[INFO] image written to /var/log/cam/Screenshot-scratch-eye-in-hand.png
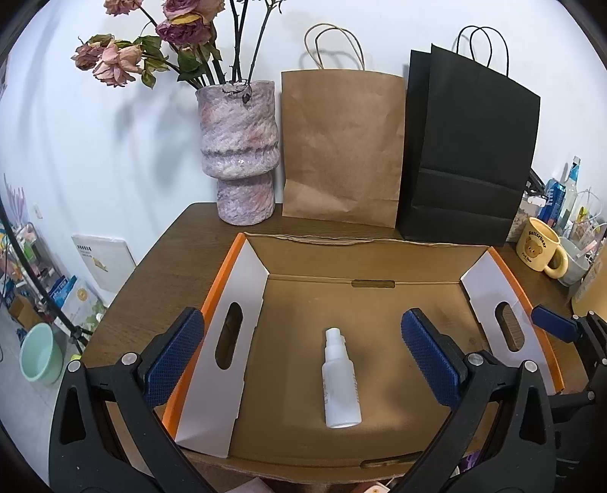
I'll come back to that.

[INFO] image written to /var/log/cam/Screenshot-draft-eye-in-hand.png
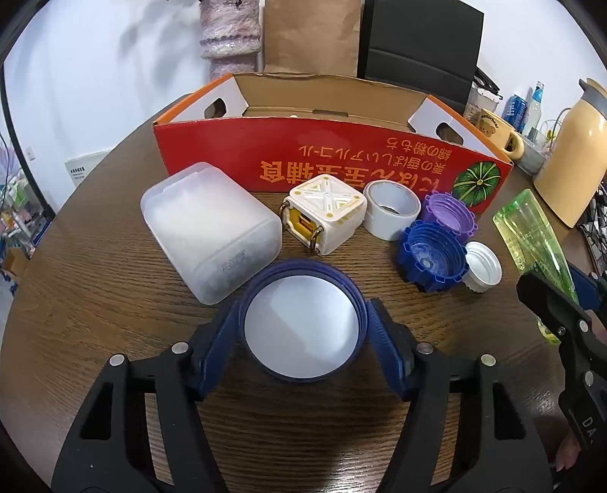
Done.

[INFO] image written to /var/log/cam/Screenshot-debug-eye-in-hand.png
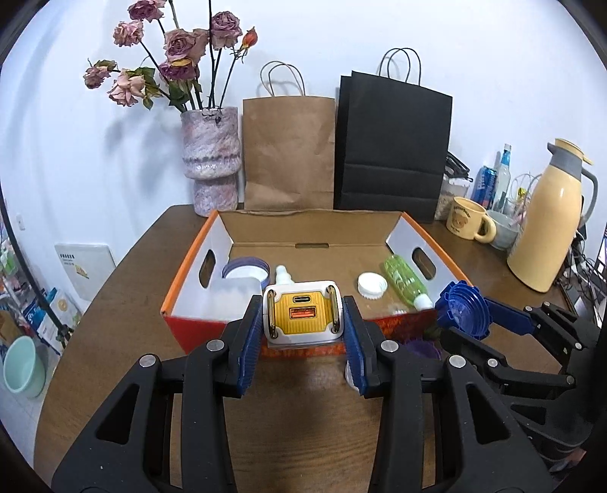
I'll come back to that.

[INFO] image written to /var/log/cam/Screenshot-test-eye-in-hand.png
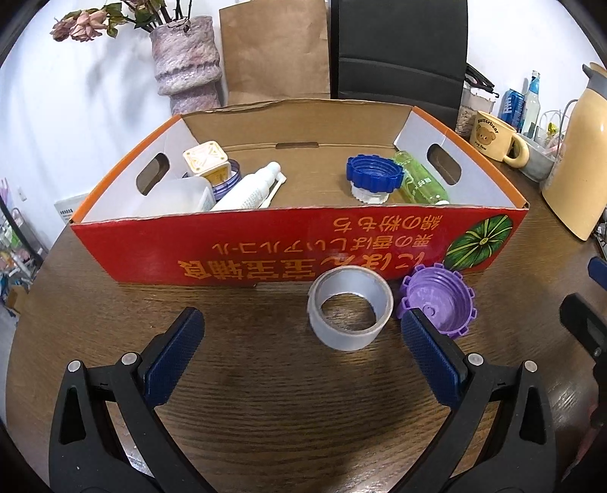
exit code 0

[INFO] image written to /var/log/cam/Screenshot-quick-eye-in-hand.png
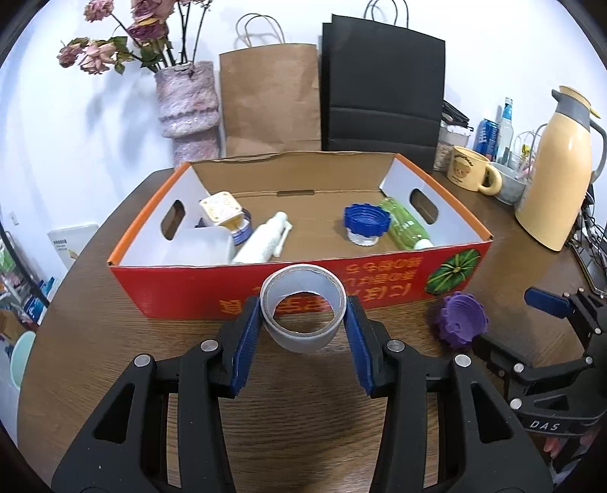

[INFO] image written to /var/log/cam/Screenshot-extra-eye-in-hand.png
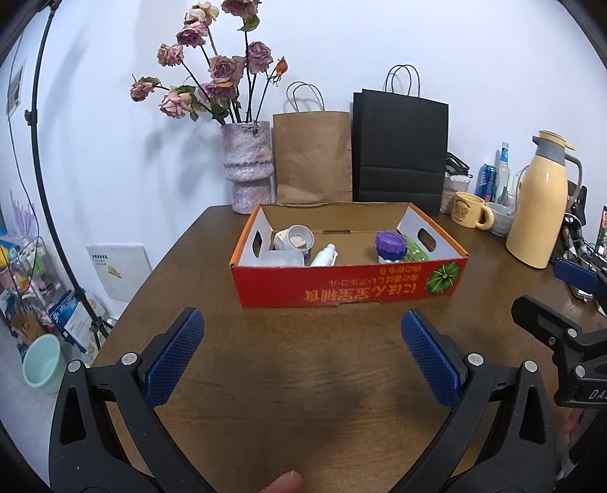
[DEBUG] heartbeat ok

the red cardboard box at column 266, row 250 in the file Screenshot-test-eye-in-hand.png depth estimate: 4.8 inches
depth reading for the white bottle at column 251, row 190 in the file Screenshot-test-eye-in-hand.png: 7.4 inches
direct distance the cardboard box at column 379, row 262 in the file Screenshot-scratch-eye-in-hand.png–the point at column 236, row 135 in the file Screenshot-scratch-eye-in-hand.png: 9.9 inches
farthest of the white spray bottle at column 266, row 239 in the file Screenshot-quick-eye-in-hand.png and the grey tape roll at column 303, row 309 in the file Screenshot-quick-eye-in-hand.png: The white spray bottle
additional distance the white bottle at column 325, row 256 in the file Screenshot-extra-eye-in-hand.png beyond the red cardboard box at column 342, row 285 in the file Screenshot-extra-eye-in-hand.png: 3.2 inches
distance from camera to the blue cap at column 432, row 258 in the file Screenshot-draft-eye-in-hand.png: 6.0 inches
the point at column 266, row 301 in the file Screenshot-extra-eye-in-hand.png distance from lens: 11.6 inches
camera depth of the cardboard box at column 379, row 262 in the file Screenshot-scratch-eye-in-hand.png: 10.6 inches
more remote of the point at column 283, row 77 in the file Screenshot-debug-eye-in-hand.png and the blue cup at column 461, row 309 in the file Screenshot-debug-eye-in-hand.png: The point at column 283, row 77 in the file Screenshot-debug-eye-in-hand.png
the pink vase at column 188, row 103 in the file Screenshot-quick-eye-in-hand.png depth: 13.2 inches
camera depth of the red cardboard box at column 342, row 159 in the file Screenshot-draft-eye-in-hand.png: 6.5 inches
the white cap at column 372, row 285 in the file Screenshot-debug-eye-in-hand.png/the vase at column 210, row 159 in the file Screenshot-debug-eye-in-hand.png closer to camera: The white cap
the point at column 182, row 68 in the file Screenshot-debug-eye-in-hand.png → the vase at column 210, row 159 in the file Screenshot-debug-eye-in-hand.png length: 7.6 inches
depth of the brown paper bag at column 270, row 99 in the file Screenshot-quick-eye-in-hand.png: 15.7 inches
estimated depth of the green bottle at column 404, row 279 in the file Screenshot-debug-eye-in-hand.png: 11.6 inches
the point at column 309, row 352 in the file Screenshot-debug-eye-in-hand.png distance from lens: 8.3 inches
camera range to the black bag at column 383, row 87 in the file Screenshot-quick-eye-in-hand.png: 14.0 inches
